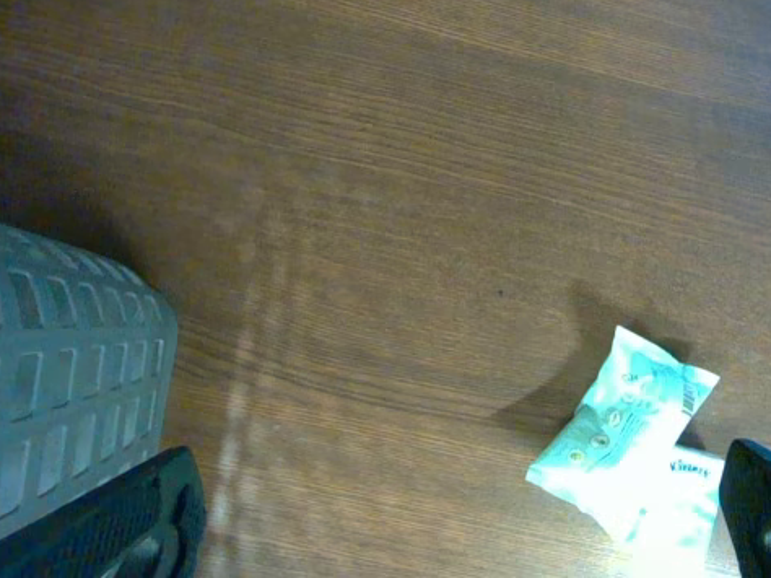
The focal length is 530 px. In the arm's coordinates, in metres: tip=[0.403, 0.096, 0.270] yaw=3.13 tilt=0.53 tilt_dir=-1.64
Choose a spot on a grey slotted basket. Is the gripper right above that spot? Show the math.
Grey slotted basket: pixel (60, 331)
Spot straight below the gripper: (449, 362)
Gap right in the picture ≈ -0.168 m
Gap up in the picture ≈ 0.021 m
Picture right, in the arm's axes = (cos(yaw), sin(yaw)) = (cos(3.13), sin(3.13)) = (-1.000, 0.012)
Picture up, in the arm's axes = (-sin(yaw), cos(yaw)) = (-0.012, -1.000)
Move = gap right × picture right + gap up × picture up = -0.168 × (-1.000, 0.012) + 0.021 × (-0.012, -1.000) = (0.168, -0.023) m
New position = tip + move = (0.403, 0.096) + (0.168, -0.023) = (0.571, 0.073) m
Length of the move = √(0.168² + (-0.023)²) = 0.170 m
Lined up (within 0.02 m)? 0.170 ≥ 0.02, so no
